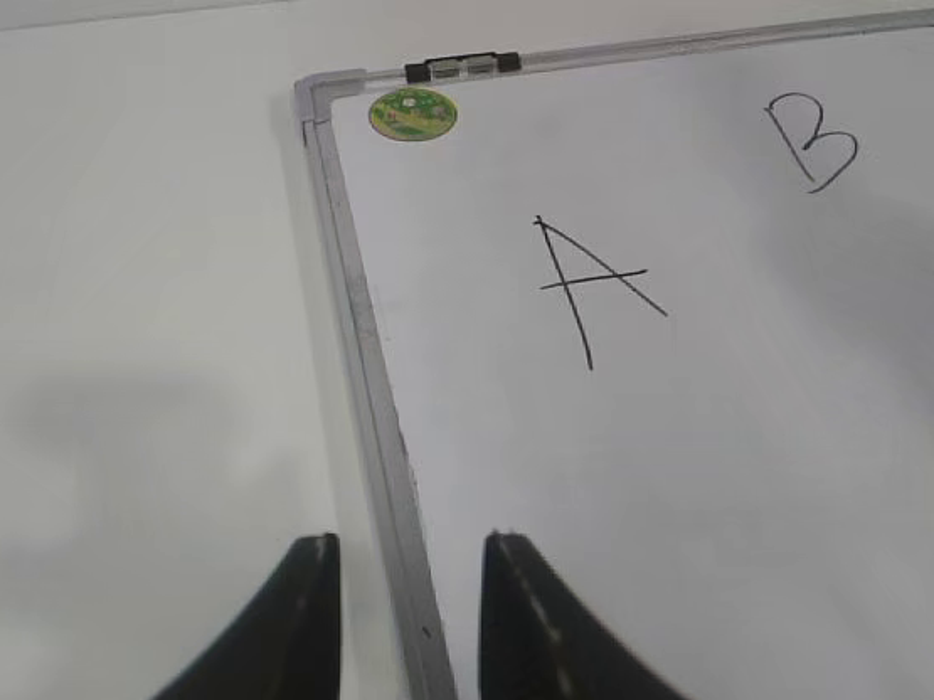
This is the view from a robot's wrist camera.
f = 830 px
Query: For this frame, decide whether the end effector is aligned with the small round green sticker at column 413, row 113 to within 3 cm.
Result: no
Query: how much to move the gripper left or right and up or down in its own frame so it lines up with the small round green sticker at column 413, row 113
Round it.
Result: right: 1 cm, up: 4 cm
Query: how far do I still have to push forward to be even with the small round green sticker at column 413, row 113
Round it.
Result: 44 cm
